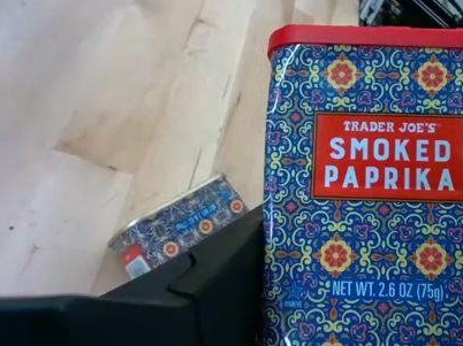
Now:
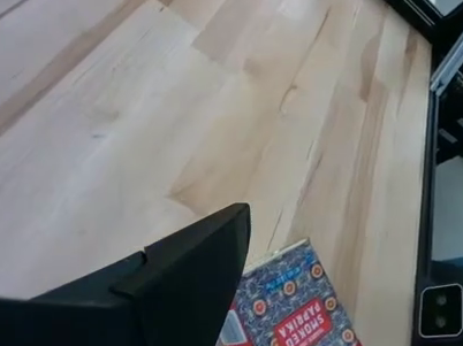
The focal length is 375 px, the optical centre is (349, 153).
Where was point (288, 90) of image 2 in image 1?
[194, 24]
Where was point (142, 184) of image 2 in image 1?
[16, 138]
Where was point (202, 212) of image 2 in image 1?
[101, 162]
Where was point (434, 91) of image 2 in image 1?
[365, 19]
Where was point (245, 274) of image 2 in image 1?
[149, 216]
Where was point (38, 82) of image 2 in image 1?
out of view
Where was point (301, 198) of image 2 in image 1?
[221, 138]
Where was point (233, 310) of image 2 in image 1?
[140, 256]
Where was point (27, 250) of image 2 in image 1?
out of view
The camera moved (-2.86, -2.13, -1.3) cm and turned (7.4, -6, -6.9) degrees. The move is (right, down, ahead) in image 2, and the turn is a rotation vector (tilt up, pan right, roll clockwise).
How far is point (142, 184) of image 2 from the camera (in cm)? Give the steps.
Match in image 1: (16, 138)
Lens distortion: too large to triangulate
Depth by eye: about 23.2 cm
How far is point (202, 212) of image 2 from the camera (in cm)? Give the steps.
Match in image 1: (101, 162)
Lens distortion: small
Without the rotation = (101, 162) rotated by (-7.4, 6, 6.9) degrees = (150, 183)
Parallax in x = 150 - 202 = -52 px
Pixels from centre = 150 - 349 = -199 px
Depth = (focal length * move right - pixels from centre * move ahead) / parallax = (375 * (-2.86) - (-199) * (-1.3)) / (-52) = (-1072.5 - 258.7) / (-52) = -1331.2 / (-52) = 25.6 cm
